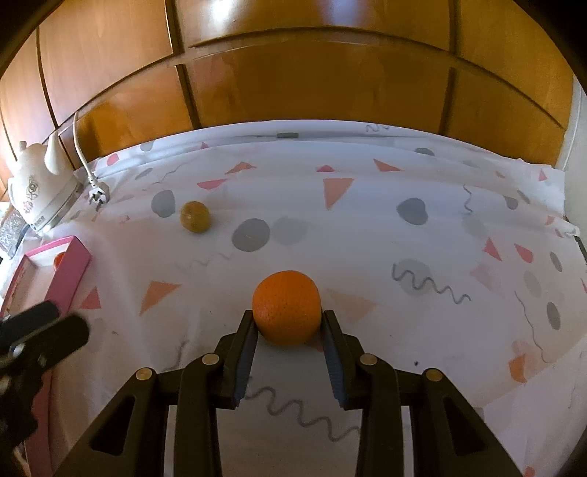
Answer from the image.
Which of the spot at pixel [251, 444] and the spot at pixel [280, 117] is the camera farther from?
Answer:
the spot at pixel [280, 117]
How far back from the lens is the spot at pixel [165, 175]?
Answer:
about 24.7 cm
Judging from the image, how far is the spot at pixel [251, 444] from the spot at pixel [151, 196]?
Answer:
about 23.0 cm
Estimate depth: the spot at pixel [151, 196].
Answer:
about 19.7 cm
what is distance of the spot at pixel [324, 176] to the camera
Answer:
about 17.4 cm
